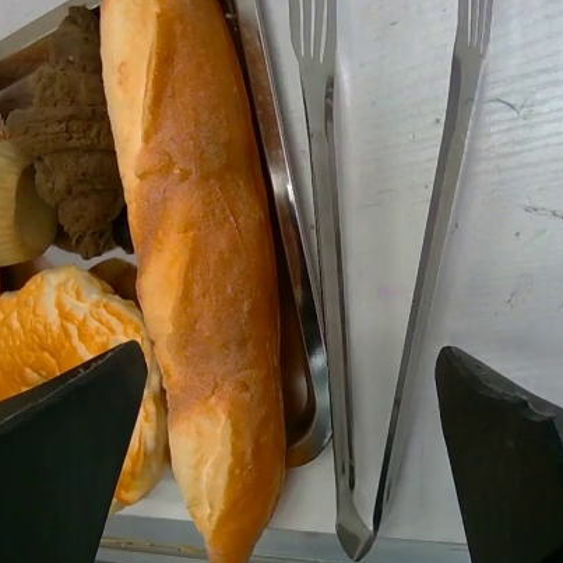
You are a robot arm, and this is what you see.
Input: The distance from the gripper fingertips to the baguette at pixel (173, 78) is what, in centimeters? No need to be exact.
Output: 14 cm
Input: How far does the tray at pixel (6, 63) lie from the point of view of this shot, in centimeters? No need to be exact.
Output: 32 cm
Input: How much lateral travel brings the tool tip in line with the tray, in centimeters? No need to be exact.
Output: 18 cm to the left
